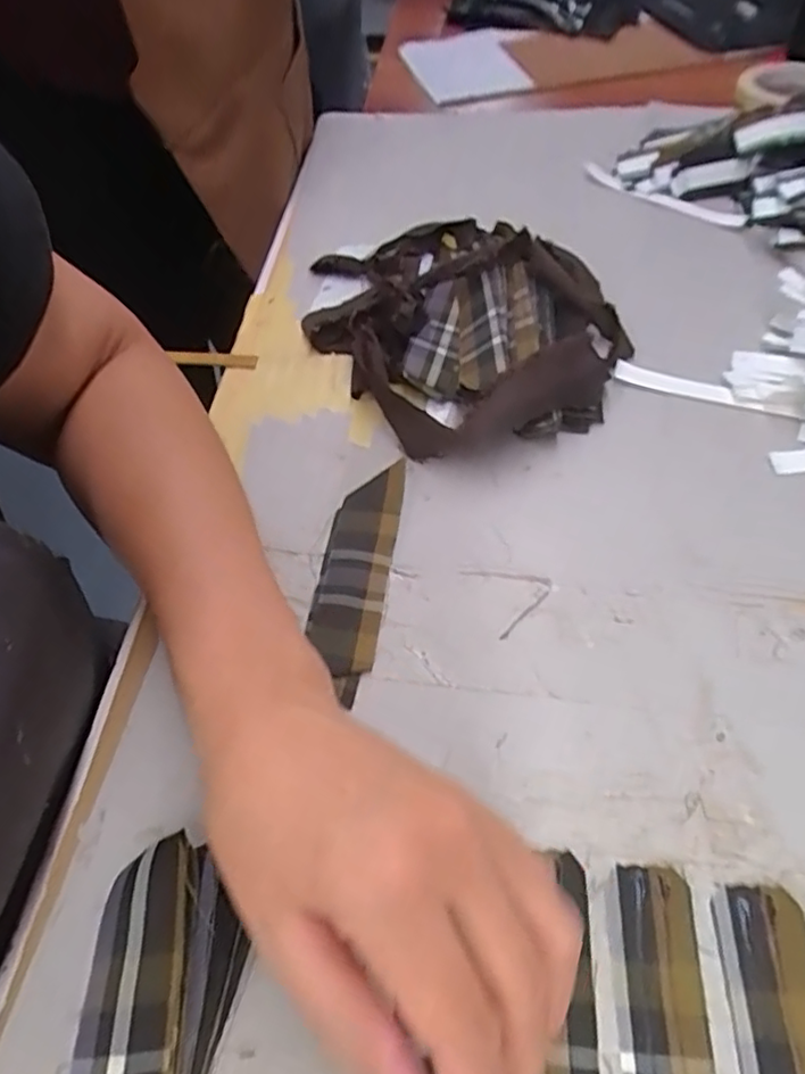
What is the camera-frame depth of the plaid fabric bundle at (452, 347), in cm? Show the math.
Opposite edges: (307, 339), (630, 341)
Real size across the view ≈ 21.9 cm
Size in pixels = sqrt((630 - 307)^2 + (341 - 339)^2) = 323 px
Focal length ≈ 680 px
Depth = focal length * real size / size in pixels = 680 * 21.9 / 323 = 46.1 cm
